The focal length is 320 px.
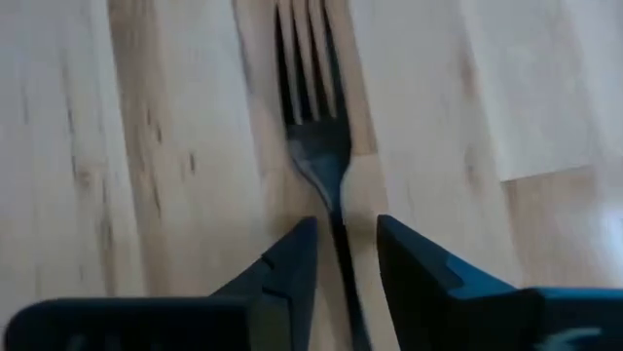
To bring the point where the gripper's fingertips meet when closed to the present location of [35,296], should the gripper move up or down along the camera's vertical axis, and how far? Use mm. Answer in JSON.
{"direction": "down", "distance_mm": 22}

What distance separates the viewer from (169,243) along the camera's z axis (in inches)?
4.32

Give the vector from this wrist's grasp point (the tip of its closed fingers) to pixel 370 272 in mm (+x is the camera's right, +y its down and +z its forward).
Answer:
(9, 16, 5)

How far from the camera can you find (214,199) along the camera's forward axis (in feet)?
0.367

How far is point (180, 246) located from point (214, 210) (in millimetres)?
17

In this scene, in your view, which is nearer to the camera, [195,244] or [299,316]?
[299,316]

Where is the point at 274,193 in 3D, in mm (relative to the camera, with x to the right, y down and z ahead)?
(-15, 6, 114)

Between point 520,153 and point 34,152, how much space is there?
177 mm

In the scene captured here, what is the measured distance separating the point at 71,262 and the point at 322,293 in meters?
0.087

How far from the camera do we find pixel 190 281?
10.9 cm

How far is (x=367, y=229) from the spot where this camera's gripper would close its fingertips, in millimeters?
10

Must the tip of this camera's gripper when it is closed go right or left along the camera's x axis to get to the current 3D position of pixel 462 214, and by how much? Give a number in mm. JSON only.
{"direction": "right", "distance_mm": 44}

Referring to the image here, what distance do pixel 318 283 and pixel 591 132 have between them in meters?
0.122

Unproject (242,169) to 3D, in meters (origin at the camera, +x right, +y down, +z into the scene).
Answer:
(-0.027, -0.002, 0.114)

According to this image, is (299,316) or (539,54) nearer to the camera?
(299,316)

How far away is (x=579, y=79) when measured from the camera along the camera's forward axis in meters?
0.125

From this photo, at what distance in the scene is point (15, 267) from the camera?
0.346 ft

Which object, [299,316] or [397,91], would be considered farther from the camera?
[397,91]

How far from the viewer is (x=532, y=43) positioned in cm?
12.5

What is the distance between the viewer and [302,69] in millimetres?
118

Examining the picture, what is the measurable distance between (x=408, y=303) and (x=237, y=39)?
0.105 meters

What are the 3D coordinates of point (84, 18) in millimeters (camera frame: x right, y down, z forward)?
(-85, -57, 114)

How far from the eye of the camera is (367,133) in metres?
0.118

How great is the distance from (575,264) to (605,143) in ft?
0.162

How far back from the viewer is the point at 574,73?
0.412 ft
